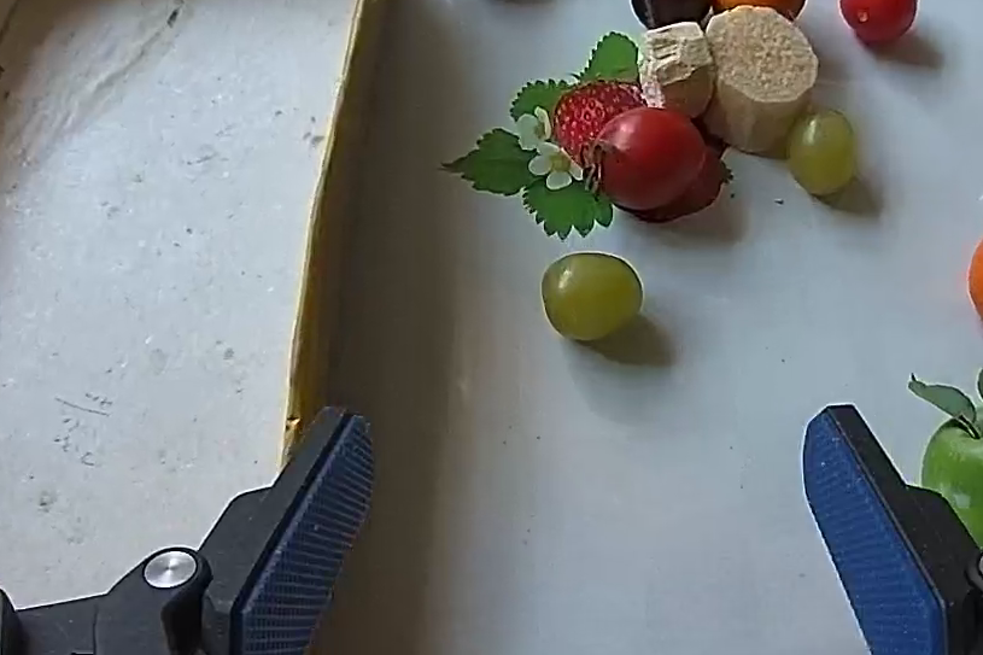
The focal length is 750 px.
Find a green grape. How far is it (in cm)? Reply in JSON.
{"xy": [594, 294], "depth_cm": 19.1}
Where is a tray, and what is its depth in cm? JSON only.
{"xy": [51, 344], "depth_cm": 18.5}
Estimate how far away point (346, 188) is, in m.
0.19
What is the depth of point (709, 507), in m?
0.18
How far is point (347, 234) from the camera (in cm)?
21.0
